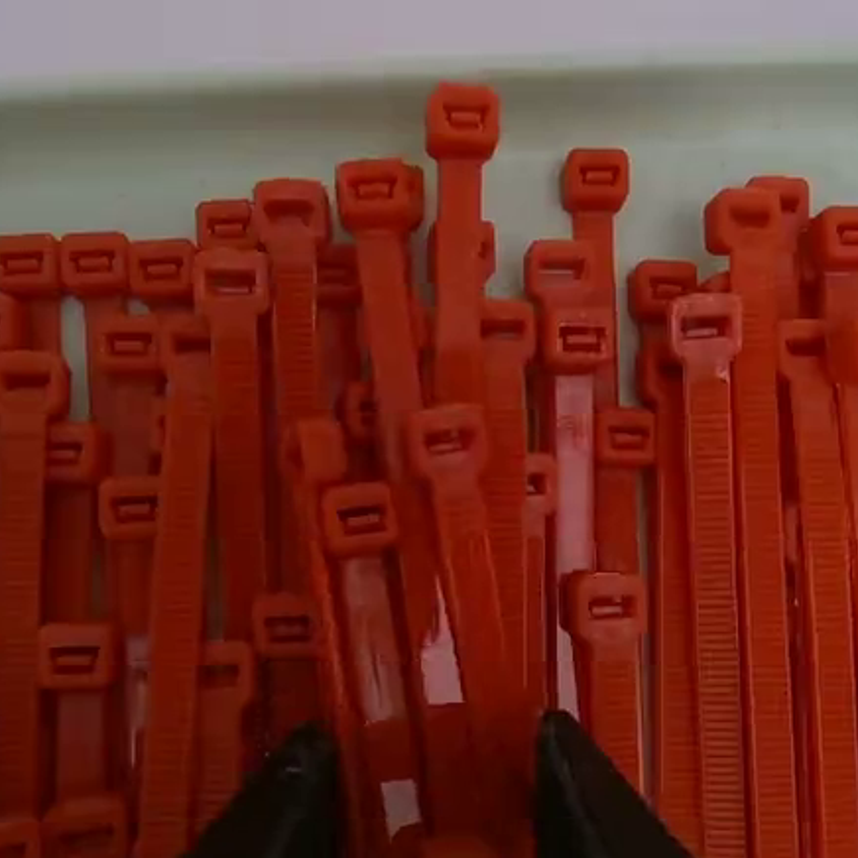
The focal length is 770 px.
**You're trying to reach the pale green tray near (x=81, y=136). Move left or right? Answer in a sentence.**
I'd say left.

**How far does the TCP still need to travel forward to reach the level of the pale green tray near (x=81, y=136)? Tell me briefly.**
4.8 centimetres in the pointing direction.

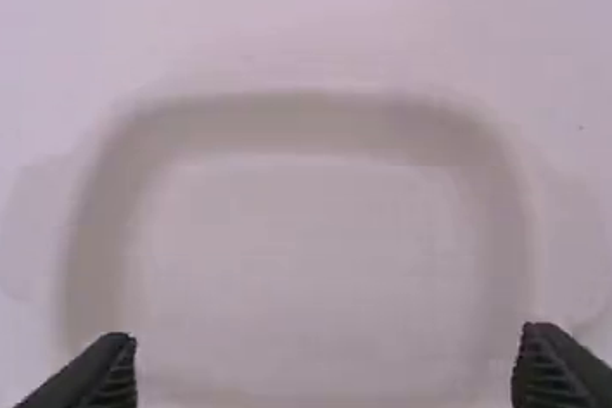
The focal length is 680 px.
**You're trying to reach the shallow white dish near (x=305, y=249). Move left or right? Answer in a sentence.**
I'd say left.

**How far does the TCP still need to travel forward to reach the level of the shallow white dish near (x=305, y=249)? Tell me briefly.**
17.6 centimetres in the pointing direction.

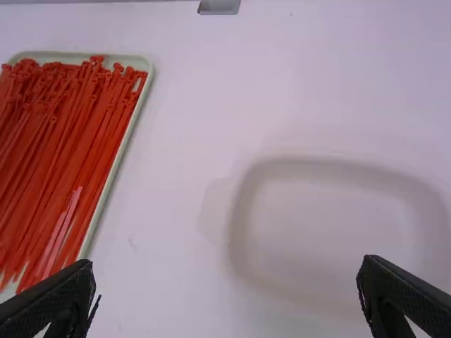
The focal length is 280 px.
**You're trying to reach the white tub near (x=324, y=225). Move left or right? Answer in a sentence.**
I'd say right.

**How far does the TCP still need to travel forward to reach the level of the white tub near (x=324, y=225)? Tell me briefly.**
15.3 centimetres in the pointing direction.

